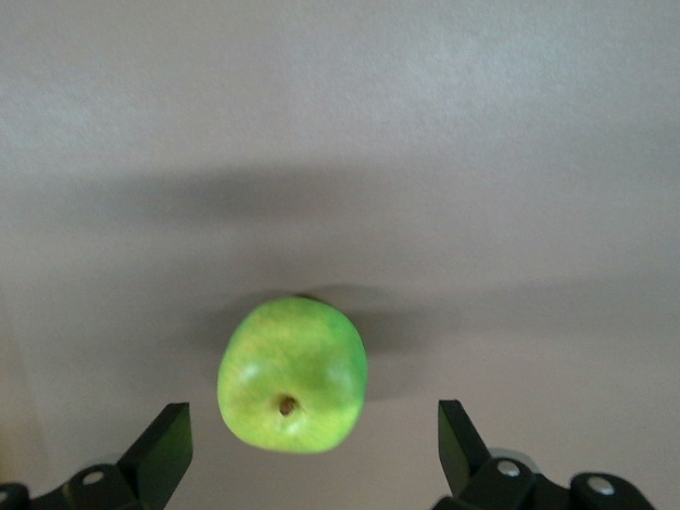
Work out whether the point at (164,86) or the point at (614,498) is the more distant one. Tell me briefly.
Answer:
That would be the point at (164,86).
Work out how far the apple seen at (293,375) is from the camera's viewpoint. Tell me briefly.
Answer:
Looks like 7.7 inches.
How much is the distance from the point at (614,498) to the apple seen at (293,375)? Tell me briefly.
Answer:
The distance is about 5.2 inches.
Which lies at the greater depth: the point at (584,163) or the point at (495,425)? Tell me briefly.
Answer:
Looks like the point at (495,425).
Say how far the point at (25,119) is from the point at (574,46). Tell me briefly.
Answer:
About 11.9 inches, straight-line.
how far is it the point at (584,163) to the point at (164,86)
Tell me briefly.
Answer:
Roughly 9.2 inches in a straight line.
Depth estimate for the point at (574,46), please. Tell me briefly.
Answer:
About 8.4 inches from the camera.
